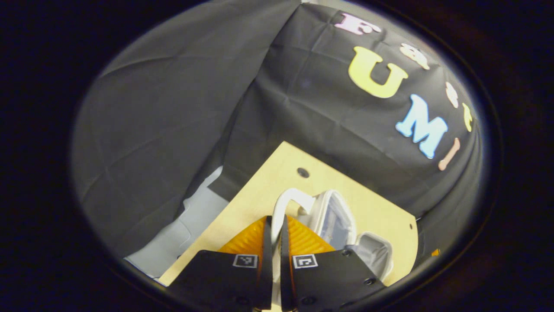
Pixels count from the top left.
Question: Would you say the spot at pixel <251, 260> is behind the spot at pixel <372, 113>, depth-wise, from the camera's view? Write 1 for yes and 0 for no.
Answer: 0

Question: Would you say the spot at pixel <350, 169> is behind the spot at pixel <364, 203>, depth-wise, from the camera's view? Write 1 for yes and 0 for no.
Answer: 1

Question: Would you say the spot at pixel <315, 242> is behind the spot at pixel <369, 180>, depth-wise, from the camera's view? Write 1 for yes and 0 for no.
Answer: 0

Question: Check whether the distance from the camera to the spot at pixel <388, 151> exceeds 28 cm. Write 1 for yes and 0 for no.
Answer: 1

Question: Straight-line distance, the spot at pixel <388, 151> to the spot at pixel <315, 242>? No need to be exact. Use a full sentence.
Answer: The distance of the spot at pixel <388, 151> from the spot at pixel <315, 242> is about 91 cm.

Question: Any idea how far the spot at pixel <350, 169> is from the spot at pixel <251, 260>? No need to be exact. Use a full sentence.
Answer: The real-world distance between the spot at pixel <350, 169> and the spot at pixel <251, 260> is approximately 94 cm.

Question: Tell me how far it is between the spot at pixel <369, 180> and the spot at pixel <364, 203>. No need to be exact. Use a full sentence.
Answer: The spot at pixel <369, 180> and the spot at pixel <364, 203> sit about 30 cm from each other.

